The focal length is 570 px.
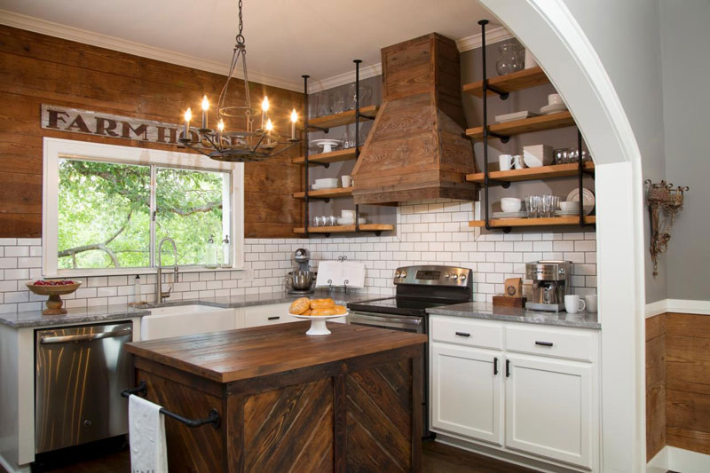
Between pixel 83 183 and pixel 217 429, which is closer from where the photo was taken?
pixel 217 429

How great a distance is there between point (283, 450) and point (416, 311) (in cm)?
192

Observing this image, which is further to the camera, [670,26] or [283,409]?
[670,26]

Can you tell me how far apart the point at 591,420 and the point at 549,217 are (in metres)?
1.30

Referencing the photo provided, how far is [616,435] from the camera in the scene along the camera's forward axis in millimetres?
3088

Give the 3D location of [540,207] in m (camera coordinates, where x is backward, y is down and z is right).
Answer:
(-3.87, -0.20, 1.25)

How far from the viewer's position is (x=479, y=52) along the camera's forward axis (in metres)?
4.51

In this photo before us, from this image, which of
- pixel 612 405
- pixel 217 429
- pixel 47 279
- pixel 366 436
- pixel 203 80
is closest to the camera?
pixel 217 429

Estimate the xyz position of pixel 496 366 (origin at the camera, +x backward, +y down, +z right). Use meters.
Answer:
(-3.62, 0.83, 0.90)

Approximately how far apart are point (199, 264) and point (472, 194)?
246 centimetres

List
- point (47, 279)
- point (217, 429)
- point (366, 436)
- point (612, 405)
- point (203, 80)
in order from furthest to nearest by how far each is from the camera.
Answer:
1. point (203, 80)
2. point (47, 279)
3. point (612, 405)
4. point (366, 436)
5. point (217, 429)

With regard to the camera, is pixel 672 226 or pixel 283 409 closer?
pixel 283 409

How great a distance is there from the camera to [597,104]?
9.18 feet

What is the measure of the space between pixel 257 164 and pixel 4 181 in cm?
215

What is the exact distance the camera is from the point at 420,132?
432cm

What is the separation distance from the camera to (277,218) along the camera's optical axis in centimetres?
561

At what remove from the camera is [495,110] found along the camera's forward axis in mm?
4391

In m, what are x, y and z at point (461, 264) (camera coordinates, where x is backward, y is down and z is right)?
(-4.55, 0.22, 0.85)

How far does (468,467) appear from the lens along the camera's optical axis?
11.8ft

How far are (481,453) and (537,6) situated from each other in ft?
9.31

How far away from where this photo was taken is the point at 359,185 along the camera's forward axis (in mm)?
4727

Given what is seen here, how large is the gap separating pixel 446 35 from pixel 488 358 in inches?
97.9

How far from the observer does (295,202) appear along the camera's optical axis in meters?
5.77
